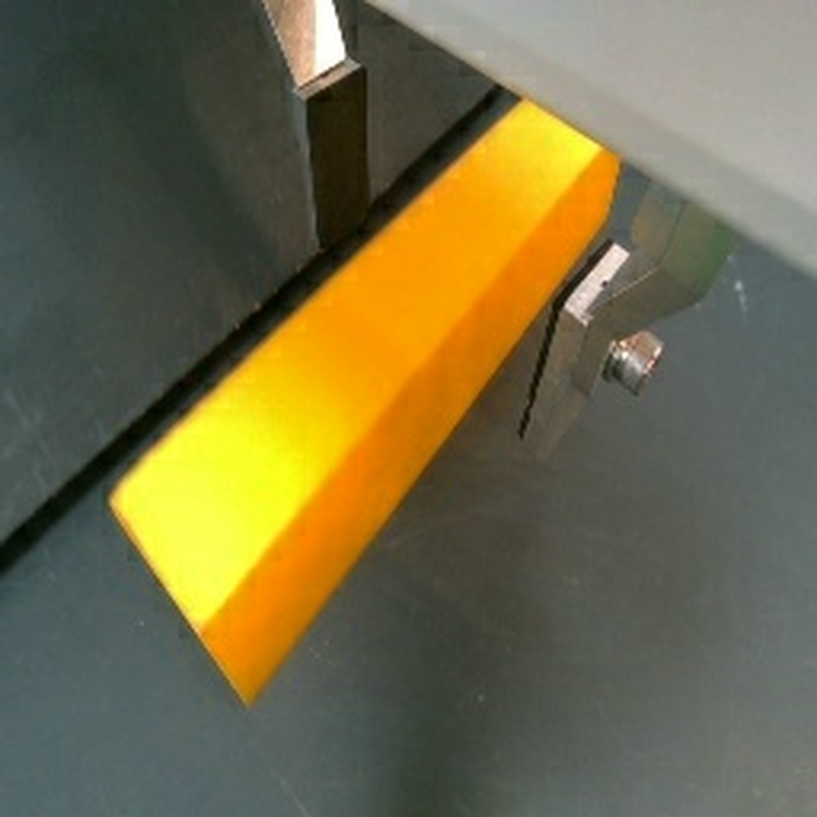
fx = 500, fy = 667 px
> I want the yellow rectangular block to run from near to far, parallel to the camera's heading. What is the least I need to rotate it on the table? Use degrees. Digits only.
41
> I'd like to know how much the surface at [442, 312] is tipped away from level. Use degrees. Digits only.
1
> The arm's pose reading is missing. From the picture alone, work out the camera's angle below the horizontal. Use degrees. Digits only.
50
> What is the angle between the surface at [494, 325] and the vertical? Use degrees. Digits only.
1
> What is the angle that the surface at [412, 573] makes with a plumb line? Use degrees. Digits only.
90
